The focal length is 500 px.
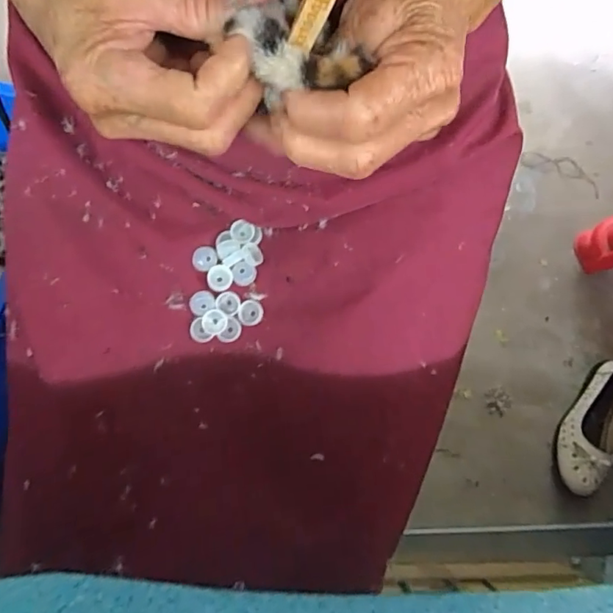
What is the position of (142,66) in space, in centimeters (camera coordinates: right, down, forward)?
(-6.4, -9.5, 18.5)

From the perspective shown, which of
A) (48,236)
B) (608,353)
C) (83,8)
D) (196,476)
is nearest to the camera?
(83,8)

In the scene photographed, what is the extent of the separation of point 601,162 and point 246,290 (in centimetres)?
101.1

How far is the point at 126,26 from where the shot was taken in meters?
0.19

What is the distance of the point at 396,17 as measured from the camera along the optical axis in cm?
19.0

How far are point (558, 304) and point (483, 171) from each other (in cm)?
73.6

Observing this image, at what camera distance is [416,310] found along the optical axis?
32.5cm

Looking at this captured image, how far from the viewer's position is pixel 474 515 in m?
0.88

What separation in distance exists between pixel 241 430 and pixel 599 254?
33.17 inches

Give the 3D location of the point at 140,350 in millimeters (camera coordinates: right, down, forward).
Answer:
(-106, 26, 327)

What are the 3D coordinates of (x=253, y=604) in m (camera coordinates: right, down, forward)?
(-0.017, 0.094, 0.176)

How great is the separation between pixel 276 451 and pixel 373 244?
0.14 meters

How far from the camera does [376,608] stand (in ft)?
0.57

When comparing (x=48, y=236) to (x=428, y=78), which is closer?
(x=428, y=78)

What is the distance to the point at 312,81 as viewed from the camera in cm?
19.2

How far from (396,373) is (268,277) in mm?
105

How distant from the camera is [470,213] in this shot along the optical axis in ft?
1.07

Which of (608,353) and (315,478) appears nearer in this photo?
(315,478)

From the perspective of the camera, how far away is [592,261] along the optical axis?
93.9 centimetres

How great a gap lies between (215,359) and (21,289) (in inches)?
4.96

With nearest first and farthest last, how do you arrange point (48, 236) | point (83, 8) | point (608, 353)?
1. point (83, 8)
2. point (48, 236)
3. point (608, 353)

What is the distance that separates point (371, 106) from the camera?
7.13 inches

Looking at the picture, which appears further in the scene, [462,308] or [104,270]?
[462,308]
